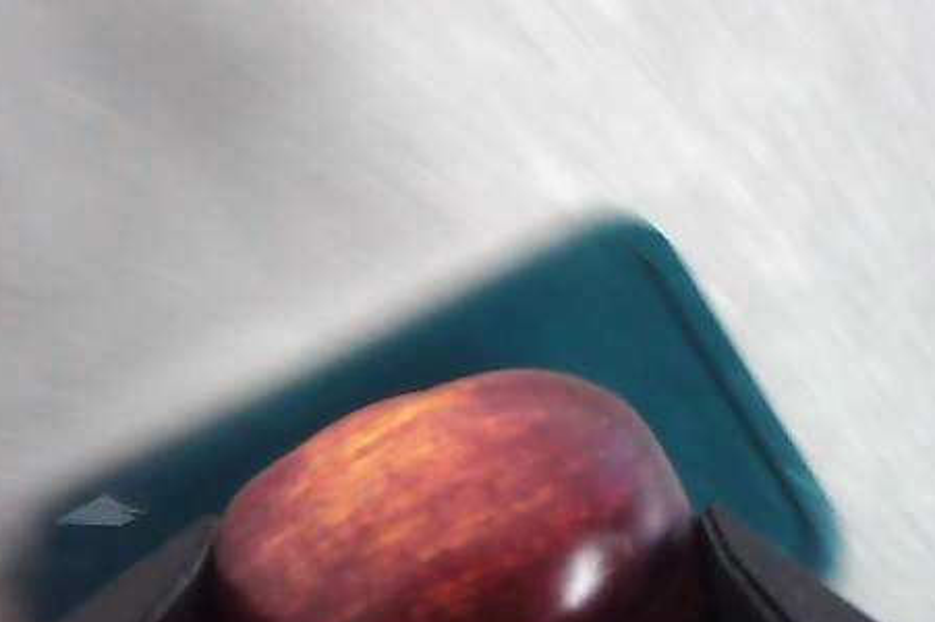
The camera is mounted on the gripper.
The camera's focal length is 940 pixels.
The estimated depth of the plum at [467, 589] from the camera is 91 millimetres.
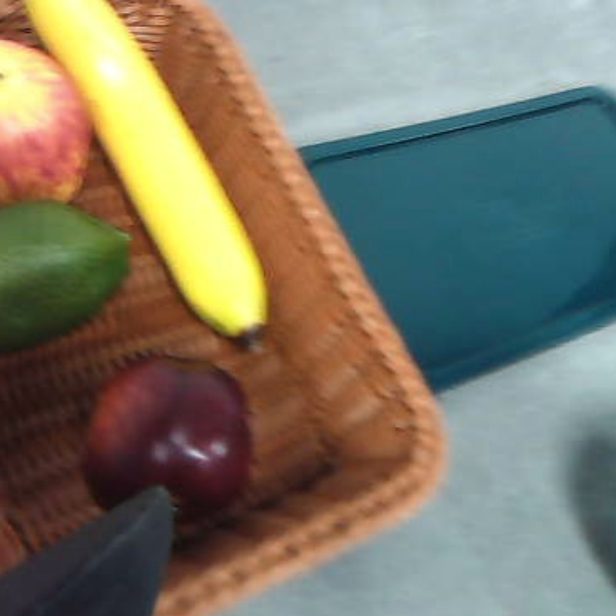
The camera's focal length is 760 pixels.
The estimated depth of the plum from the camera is 285 millimetres.
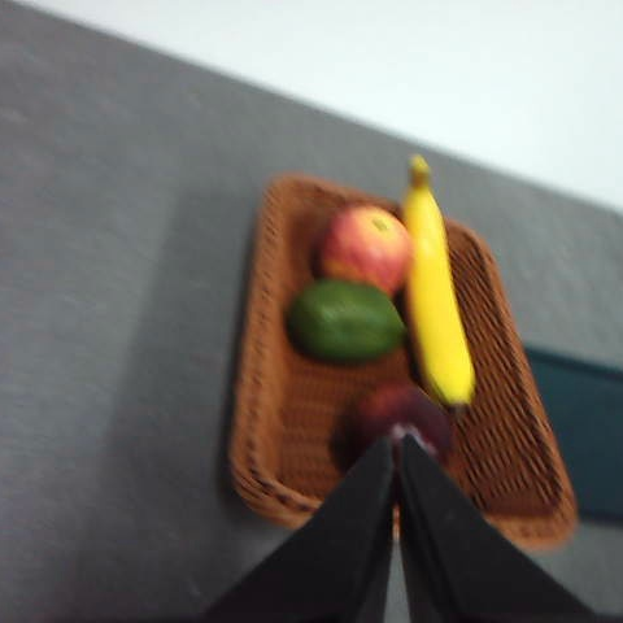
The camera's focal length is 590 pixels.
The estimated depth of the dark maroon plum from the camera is 332 millimetres.
